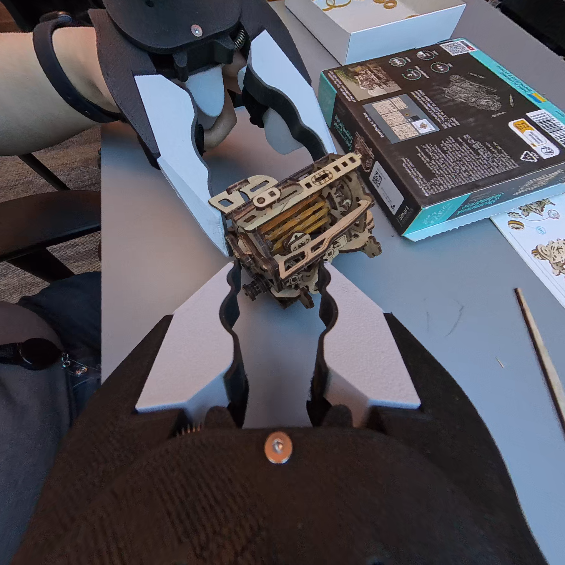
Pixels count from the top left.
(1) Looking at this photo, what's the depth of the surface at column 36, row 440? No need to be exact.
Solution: Somewhere near 8 inches.
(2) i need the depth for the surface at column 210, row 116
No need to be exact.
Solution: I'd estimate 7 inches.
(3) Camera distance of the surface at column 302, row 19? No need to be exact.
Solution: It's 13 inches away.
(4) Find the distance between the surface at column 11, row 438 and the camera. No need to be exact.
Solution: Estimated at 7 inches.
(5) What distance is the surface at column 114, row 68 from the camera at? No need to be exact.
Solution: The depth is 5 inches.
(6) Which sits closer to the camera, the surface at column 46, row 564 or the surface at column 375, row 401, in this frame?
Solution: That would be the surface at column 46, row 564.
